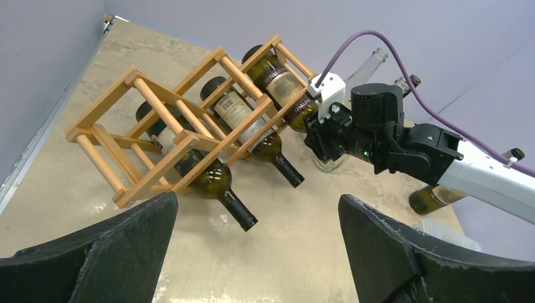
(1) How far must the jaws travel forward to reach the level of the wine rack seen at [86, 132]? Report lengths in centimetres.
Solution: About 17.4 cm, forward only.
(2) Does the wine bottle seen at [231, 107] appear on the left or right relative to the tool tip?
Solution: Hmm, left.
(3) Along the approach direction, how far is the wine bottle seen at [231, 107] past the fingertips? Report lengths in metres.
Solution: I'd say 0.369 m.
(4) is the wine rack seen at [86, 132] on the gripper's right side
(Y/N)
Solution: N
